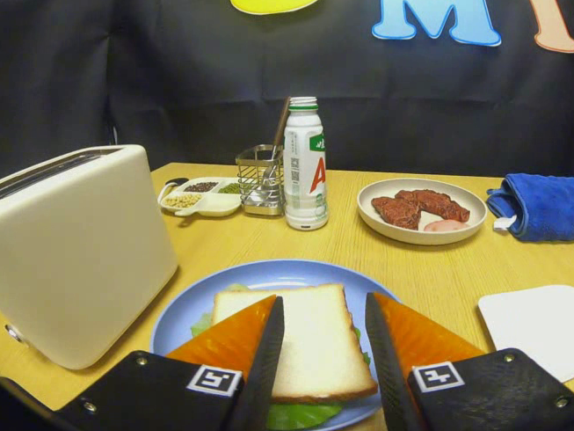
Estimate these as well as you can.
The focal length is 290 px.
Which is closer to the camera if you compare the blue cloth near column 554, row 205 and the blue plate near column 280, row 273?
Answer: The blue plate
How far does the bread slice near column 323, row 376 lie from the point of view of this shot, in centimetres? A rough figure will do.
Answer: 11 cm
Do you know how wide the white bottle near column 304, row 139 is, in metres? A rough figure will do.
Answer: 0.06 m
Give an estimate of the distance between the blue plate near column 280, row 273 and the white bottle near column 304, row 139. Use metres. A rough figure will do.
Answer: 0.19 m
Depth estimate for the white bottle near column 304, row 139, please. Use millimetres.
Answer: 366 mm
